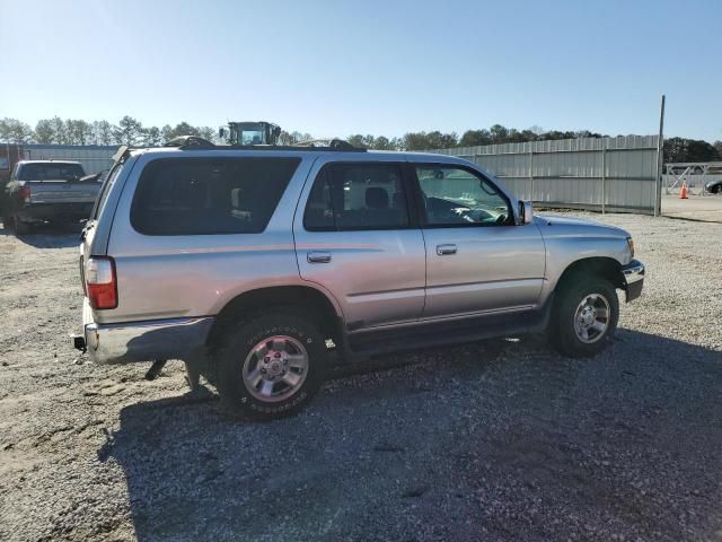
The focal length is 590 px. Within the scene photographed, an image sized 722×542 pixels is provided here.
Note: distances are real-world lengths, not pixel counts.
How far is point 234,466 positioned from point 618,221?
633 inches

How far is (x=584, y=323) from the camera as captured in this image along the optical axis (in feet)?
18.1

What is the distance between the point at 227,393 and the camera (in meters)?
4.10

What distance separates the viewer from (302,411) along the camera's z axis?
14.4 feet

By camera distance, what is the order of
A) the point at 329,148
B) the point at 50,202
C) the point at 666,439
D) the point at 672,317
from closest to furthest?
the point at 666,439 < the point at 329,148 < the point at 672,317 < the point at 50,202

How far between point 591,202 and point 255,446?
19273 millimetres

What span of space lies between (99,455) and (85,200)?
12.4 m

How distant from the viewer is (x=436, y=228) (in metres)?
4.75

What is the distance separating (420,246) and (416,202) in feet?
1.26

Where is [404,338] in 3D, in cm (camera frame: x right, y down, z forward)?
(35, 54, 470)

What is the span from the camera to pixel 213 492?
334 centimetres

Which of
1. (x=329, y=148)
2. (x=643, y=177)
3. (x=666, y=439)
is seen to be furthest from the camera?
(x=643, y=177)

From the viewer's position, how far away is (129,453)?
3.81m

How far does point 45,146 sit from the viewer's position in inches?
1506

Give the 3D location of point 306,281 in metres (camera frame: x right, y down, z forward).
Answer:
(-0.39, 0.08, 4.18)

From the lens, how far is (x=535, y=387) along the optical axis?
478cm

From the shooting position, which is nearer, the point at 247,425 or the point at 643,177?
the point at 247,425

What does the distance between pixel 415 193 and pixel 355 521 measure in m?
2.63

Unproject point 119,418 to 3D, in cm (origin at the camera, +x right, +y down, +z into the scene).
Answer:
(-180, 110, 436)

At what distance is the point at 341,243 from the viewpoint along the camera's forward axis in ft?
14.2

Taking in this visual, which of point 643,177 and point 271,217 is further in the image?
point 643,177

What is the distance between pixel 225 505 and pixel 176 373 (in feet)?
7.83

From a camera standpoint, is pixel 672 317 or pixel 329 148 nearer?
pixel 329 148
